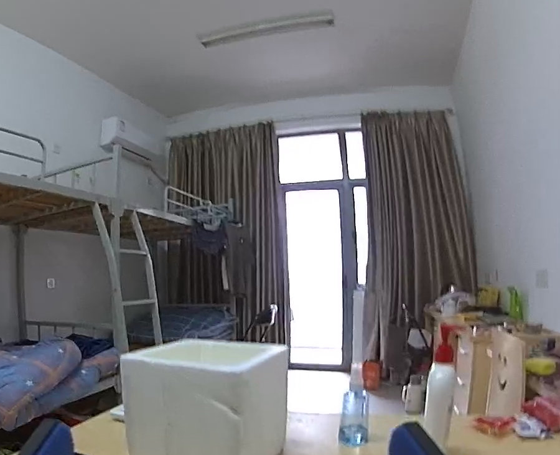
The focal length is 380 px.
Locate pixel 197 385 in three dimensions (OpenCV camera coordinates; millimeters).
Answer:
(-90, 174, 390)

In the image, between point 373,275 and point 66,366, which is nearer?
point 66,366

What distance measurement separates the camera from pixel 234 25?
2.974m

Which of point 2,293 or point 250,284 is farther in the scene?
point 250,284

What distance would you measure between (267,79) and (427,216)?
2139 mm

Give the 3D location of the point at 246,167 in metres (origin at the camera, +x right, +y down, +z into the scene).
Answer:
(-0.361, -0.668, 4.211)

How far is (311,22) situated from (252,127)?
1634mm

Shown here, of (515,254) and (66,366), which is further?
(515,254)

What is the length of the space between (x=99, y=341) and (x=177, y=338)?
1.211 m

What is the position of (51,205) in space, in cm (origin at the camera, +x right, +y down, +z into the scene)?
(-130.0, -18.9, 194.1)

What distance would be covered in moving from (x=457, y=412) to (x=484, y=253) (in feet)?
5.998

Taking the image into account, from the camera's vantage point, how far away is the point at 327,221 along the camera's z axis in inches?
161.07

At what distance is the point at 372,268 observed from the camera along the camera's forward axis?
3.714m

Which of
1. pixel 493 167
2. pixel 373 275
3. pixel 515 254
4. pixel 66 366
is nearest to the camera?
pixel 66 366

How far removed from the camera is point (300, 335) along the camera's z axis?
397.6 cm

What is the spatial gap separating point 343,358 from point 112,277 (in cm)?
270.6

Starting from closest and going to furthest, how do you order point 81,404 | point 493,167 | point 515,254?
point 81,404 → point 515,254 → point 493,167

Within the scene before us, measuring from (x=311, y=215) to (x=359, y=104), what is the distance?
1.377 metres

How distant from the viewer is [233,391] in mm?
377

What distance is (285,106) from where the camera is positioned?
4286mm

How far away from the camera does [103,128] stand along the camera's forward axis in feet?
11.114

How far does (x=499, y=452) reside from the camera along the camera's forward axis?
434mm

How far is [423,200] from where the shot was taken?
366.5 cm
